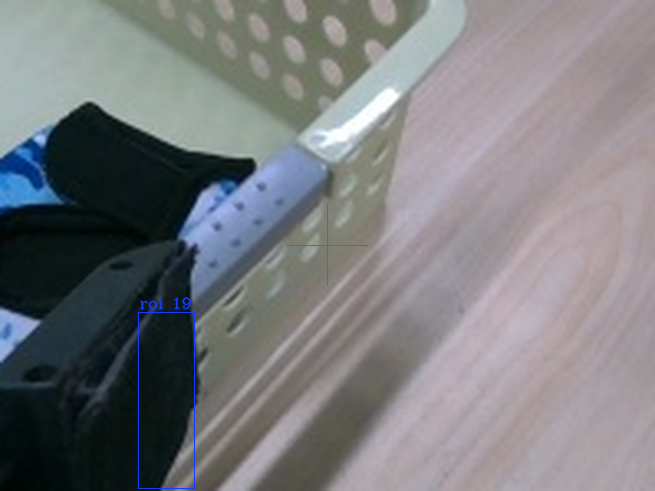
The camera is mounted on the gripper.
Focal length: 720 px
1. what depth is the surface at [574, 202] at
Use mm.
244 mm
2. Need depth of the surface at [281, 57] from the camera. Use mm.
231 mm
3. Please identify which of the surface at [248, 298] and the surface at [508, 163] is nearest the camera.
the surface at [248, 298]
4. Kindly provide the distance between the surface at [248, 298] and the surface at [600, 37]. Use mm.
199 mm
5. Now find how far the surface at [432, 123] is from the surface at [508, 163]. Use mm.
31 mm
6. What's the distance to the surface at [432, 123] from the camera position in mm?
261 mm
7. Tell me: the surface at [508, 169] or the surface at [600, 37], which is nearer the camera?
the surface at [508, 169]
